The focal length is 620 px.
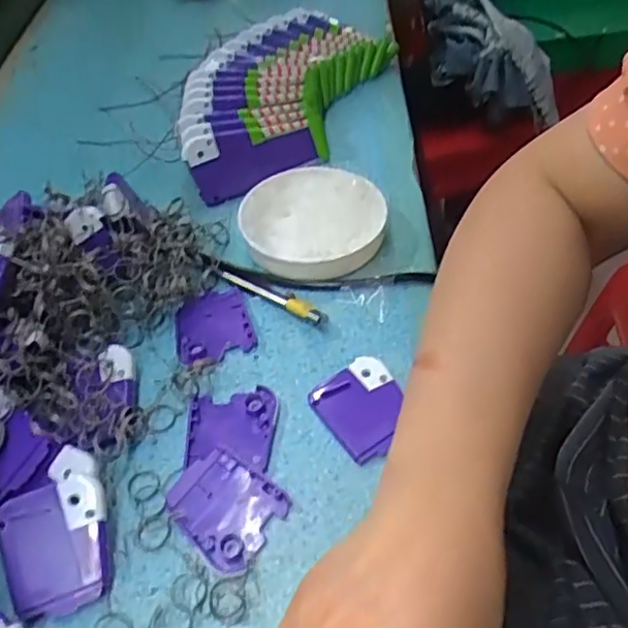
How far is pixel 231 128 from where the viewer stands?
502 millimetres

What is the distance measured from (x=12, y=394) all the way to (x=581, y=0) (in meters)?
1.257

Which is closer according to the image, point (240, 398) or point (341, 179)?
point (240, 398)

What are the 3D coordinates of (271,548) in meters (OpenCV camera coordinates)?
(-0.022, 0.123, 0.323)

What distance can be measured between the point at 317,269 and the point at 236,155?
0.452ft

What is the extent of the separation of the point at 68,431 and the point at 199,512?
0.091m

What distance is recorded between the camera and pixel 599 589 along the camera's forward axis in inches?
14.38

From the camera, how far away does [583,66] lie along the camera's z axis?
1.030m

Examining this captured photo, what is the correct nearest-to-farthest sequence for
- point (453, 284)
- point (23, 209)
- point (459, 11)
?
point (453, 284), point (23, 209), point (459, 11)

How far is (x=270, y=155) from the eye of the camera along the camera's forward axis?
507mm

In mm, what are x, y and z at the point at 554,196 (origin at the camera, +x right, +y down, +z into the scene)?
(131, -64, 338)

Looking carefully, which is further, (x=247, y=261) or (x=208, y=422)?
(x=247, y=261)

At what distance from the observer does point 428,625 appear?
226mm

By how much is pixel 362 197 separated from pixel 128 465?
0.248 meters

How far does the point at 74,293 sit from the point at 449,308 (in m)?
0.234

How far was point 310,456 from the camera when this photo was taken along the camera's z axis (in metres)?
0.358

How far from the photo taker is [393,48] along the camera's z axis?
2.047 feet

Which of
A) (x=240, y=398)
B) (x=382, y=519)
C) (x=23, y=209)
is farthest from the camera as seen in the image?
(x=23, y=209)

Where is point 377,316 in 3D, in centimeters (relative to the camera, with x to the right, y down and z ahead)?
(4.3, 0.2, 41.7)

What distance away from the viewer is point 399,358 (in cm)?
39.6

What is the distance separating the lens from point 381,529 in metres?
0.259

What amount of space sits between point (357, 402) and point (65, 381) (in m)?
0.175
